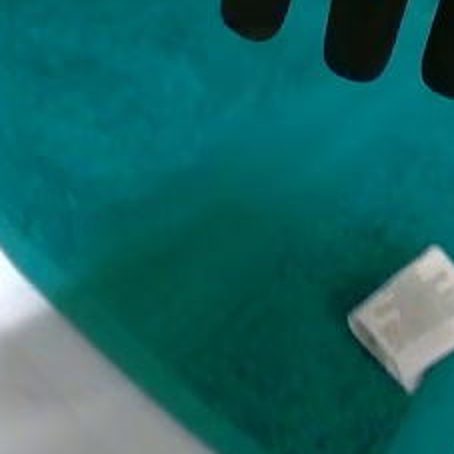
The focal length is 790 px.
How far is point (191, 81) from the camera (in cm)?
24.0
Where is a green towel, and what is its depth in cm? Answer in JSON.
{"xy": [213, 171], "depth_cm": 22.3}
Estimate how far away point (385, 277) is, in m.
0.227
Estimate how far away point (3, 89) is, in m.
0.210
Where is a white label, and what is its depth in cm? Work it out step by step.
Location: (419, 317)
Endpoints: (387, 280), (449, 353)
Span in the image = √((449 − 387)² + (353 − 280)²) = 96 px
Actual span ≈ 2.6 cm
Distance from the camera = focal length × actual span ÷ span in the image = 790 × 2.6 ÷ 96 = 21.4 cm
